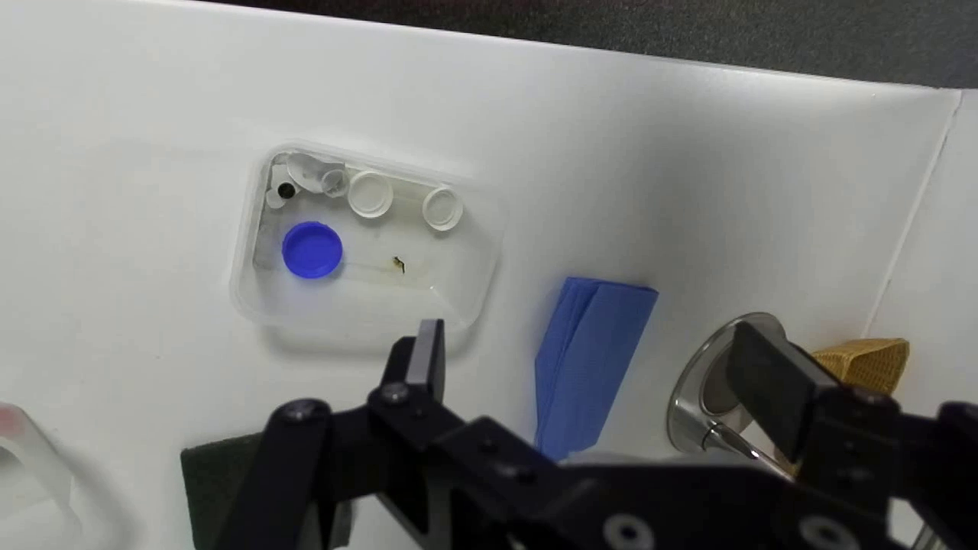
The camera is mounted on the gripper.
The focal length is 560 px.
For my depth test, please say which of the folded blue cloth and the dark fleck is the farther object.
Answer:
the folded blue cloth
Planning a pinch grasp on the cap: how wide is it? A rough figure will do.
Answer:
0.04m
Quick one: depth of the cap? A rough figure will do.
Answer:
0.38m
